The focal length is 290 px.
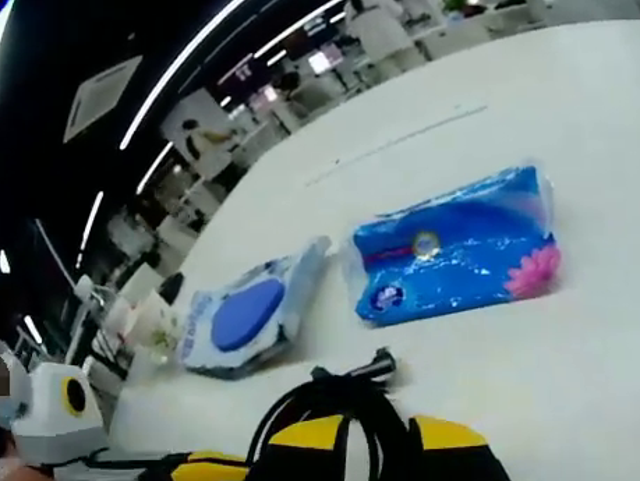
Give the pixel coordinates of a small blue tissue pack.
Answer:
(458, 265)

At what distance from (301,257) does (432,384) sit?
0.514 feet

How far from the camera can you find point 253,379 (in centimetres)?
21.8

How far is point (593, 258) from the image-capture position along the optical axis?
0.11m

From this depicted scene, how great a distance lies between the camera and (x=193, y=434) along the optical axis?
0.720ft

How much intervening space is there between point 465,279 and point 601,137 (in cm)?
18.9

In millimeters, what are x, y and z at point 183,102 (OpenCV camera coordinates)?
(-2092, -2077, 3728)

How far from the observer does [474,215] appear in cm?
16.6

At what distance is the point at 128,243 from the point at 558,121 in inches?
199.77

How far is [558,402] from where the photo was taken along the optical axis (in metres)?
0.08

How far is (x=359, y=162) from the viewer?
1.325 ft

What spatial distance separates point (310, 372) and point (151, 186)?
16.547 ft

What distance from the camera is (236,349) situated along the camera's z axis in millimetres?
253

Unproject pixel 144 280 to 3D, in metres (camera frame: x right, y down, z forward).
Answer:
(-1.179, 0.222, 1.701)

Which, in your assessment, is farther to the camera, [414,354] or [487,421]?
[414,354]

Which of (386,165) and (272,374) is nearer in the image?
(272,374)

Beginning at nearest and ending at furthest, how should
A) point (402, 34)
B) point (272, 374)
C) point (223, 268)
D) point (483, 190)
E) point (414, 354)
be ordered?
point (414, 354), point (483, 190), point (272, 374), point (223, 268), point (402, 34)

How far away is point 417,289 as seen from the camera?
0.17 m
